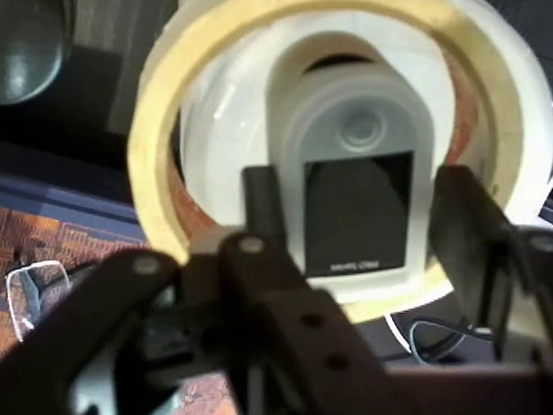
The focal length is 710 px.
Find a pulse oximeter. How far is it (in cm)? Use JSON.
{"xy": [352, 184], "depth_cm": 16.1}
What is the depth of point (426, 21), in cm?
16.1
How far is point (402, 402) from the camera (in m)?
0.080
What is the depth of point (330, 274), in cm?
17.0
